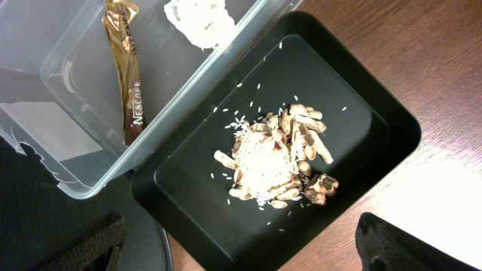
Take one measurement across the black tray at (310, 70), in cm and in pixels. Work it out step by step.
Actual size ≈ 27.8 cm
Edges: (184, 247), (363, 67)
Apparent size = √((363 - 184)² + (247 - 67)²) = 254 px
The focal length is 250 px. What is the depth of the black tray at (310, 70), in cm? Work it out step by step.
Depth = focal length × actual size / apparent size = 250 × 27.8 / 254 = 27.4 cm
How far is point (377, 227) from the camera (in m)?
0.081
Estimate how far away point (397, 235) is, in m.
0.072
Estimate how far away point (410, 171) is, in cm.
28.0
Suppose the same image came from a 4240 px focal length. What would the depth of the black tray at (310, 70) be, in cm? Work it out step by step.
Depth = focal length × actual size / apparent size = 4240 × 27.8 / 254 = 464.1 cm
